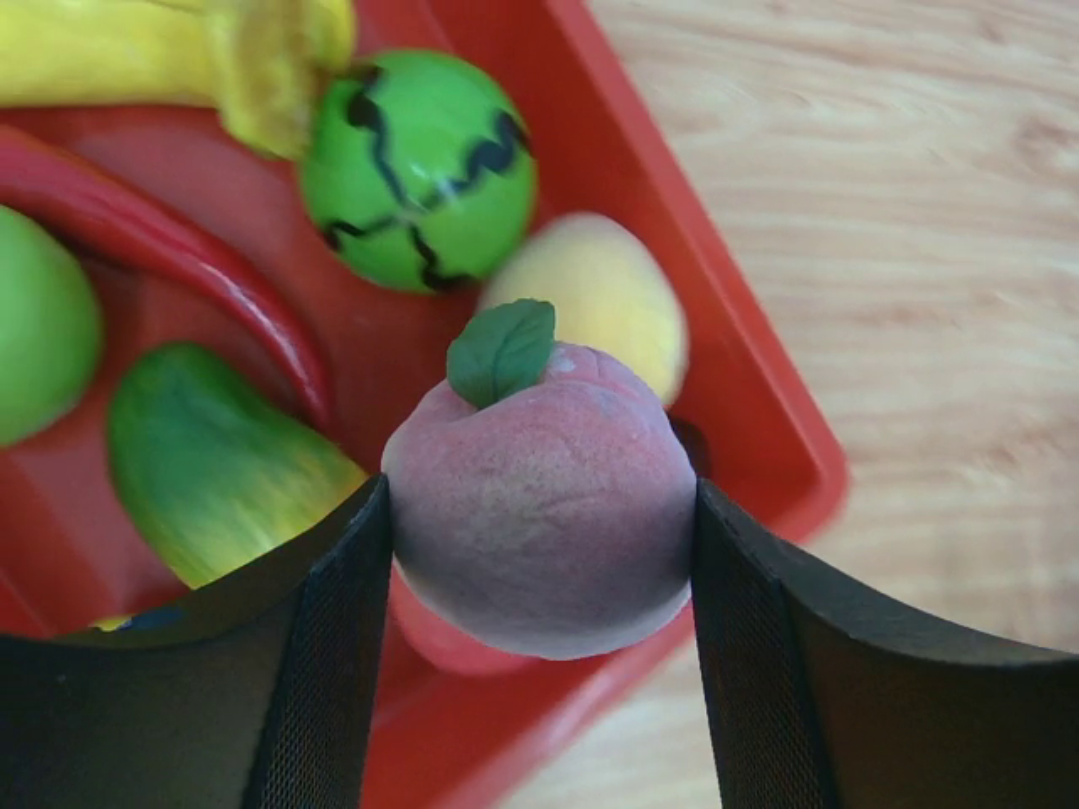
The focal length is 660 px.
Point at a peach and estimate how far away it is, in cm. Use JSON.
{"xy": [545, 501], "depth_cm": 12.0}
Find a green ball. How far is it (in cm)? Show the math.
Location: (417, 172)
Opposite edges: (385, 285), (460, 59)
Span in pixels = sqrt((460 - 385)**2 + (285 - 59)**2) = 238 px
Actual span ~ 7.7 cm
Distance = focal length * actual span / span in pixels = 660 * 7.7 / 238 = 21.4 cm
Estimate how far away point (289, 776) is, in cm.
8.2
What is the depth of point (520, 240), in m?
0.23
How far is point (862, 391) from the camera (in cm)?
34.5
